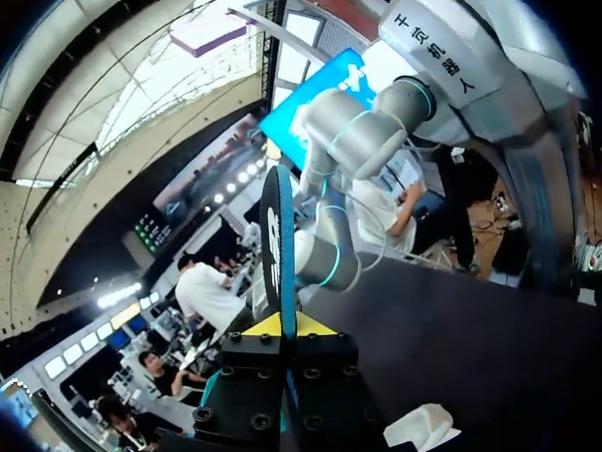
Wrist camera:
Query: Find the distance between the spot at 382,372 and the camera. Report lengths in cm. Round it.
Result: 39
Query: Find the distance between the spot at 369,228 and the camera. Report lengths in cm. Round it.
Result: 119
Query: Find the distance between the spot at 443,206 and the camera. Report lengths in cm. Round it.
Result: 105
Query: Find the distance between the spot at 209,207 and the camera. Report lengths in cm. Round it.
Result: 574
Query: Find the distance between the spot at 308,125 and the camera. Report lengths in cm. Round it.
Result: 37
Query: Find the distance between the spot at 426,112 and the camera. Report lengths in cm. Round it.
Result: 37
